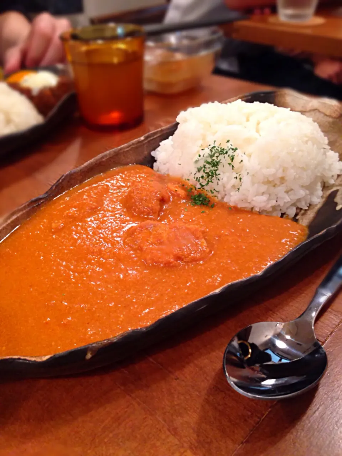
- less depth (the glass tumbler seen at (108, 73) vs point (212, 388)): Point (212, 388)
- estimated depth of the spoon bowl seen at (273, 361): 28.6 centimeters
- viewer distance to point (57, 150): 44.0 centimeters
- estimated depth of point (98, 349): 27.6 centimeters
